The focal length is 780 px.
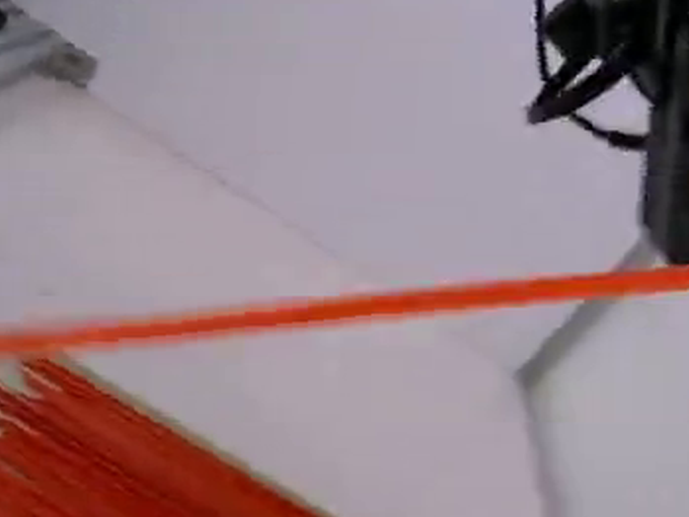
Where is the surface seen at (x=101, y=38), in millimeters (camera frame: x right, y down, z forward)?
(-263, -238, 830)

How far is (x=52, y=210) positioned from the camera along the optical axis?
2.127 ft

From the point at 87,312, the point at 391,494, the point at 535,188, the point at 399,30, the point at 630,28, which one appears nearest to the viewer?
the point at 630,28

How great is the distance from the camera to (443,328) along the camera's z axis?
37.22 inches

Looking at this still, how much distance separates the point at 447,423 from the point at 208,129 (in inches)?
16.09

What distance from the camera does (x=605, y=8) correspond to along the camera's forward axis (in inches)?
9.56

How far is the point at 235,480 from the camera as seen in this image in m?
0.528

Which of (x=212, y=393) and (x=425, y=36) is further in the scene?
(x=425, y=36)

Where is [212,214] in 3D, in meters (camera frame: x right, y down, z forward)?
(-0.139, -0.047, 0.816)

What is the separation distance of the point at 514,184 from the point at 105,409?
0.531 meters

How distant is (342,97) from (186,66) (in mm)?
173

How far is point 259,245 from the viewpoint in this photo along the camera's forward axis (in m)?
0.825

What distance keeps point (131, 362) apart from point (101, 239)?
0.468ft

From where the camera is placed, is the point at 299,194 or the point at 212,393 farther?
the point at 299,194

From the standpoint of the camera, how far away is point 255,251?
80.7 centimetres

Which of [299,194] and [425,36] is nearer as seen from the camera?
[425,36]

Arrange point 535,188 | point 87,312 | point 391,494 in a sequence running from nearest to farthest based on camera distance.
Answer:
point 87,312 < point 391,494 < point 535,188

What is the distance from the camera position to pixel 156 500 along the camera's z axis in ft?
1.555

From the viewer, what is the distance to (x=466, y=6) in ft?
2.595

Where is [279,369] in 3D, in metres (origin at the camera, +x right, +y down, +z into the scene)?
(-0.056, 0.096, 0.669)

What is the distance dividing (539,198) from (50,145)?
0.519 meters

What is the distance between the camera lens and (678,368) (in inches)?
29.49

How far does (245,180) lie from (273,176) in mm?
33
